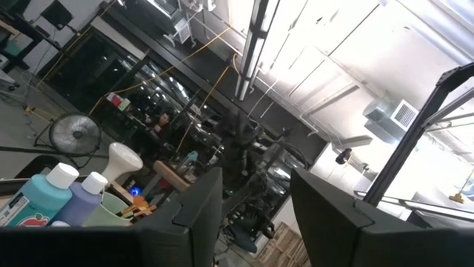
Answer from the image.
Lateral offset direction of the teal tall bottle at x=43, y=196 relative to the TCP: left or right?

left

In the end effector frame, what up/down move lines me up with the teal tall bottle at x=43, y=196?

down 4.1 inches

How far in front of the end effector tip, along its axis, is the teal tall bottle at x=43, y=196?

approx. 5.5 inches

